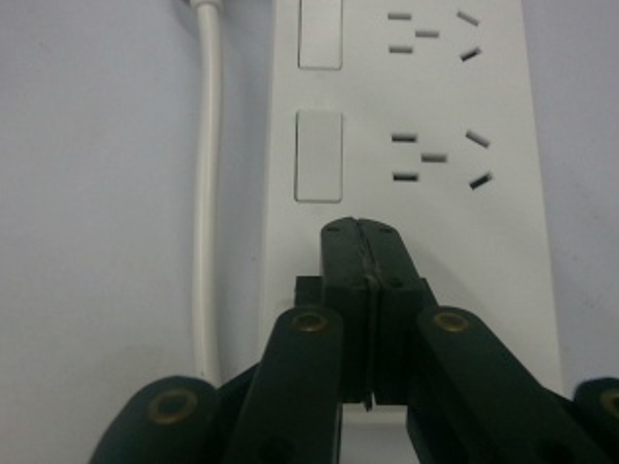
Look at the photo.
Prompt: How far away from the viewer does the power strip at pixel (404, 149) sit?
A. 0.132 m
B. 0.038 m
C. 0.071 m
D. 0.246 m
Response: A

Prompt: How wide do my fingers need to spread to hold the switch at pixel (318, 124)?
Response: 0.014 m

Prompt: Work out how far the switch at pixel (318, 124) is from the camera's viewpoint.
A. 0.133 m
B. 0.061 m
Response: A

